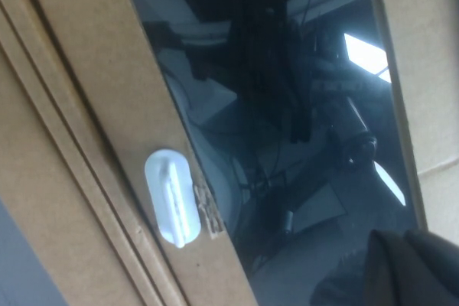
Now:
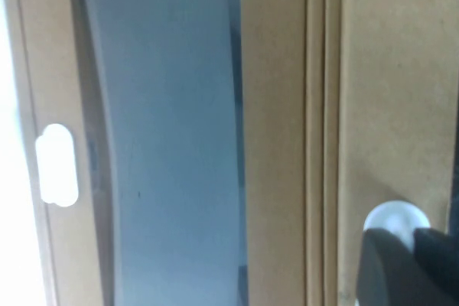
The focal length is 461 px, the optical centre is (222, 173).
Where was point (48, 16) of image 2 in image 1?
out of view
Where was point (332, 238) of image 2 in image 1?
out of view
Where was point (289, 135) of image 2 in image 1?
out of view
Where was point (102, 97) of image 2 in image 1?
out of view
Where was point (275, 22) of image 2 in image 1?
out of view
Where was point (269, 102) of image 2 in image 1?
out of view
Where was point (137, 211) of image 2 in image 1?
out of view
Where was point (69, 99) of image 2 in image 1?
out of view
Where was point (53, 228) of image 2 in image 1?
out of view
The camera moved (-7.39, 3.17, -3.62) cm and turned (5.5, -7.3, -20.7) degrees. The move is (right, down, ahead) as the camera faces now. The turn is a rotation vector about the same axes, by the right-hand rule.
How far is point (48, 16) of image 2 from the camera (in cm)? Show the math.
Same point in image 1: out of view, so can't triangulate
Depth ≈ 13.4 cm
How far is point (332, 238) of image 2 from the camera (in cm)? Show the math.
Same point in image 1: out of view, so can't triangulate
Depth ≈ 13.5 cm
